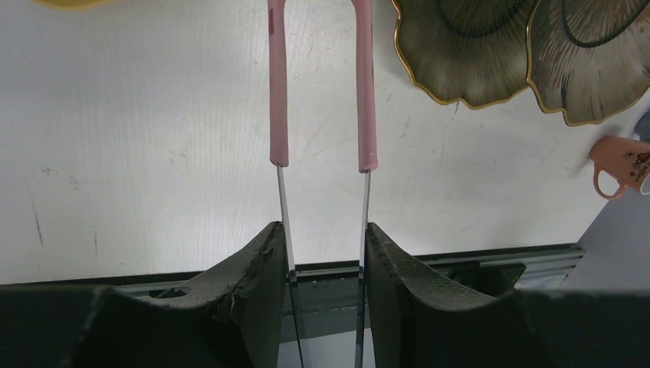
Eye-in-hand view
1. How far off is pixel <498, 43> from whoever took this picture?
34.6 cm.
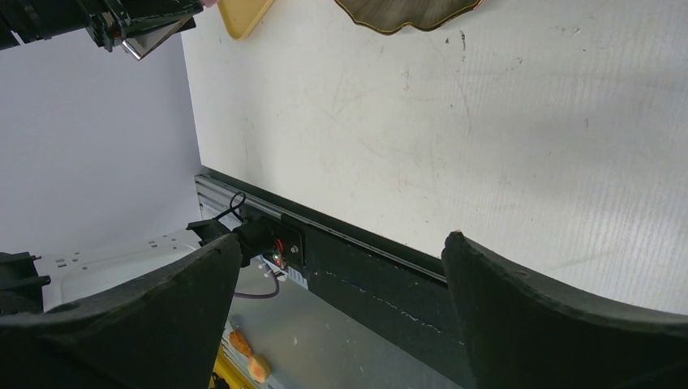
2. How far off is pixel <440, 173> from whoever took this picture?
38.4 cm.
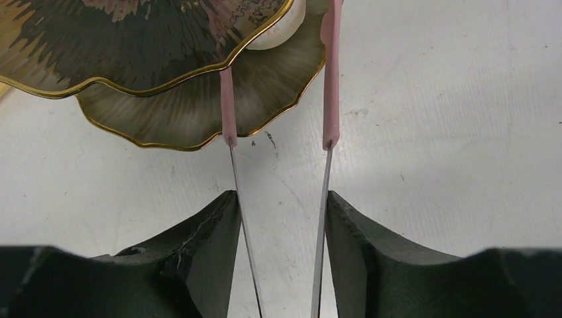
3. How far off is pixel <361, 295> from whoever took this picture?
7.6 cm.
